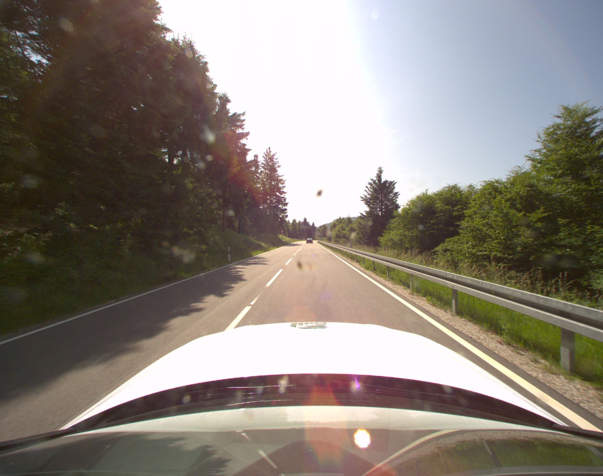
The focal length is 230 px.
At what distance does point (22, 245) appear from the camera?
23.7 feet

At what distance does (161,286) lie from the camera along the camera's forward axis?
25.5 feet

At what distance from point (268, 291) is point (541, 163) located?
15.1 metres

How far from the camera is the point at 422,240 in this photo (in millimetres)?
19463

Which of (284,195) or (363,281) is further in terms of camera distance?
(284,195)

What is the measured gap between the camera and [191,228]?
15113 mm

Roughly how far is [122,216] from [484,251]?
18.9 m

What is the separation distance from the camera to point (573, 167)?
9674 millimetres

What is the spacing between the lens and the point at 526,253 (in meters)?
10.5

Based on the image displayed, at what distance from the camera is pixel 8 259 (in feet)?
21.4

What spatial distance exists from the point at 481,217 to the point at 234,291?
47.0ft

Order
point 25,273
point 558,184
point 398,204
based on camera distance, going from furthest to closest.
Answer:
point 398,204 > point 558,184 > point 25,273

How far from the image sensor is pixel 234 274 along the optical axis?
969cm

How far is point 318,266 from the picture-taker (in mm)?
11665

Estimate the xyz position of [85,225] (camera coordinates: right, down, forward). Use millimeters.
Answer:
(-8002, -401, 8183)

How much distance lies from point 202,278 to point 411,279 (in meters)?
7.58

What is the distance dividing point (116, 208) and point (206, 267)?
4787mm

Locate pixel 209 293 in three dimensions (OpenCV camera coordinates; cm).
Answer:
(-270, 157, 637)

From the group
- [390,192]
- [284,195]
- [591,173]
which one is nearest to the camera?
[591,173]

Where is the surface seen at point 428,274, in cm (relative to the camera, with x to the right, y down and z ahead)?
(299, 91, 549)

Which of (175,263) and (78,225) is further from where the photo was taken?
(175,263)

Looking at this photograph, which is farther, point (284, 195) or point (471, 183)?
point (284, 195)

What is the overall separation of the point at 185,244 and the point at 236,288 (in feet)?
33.1
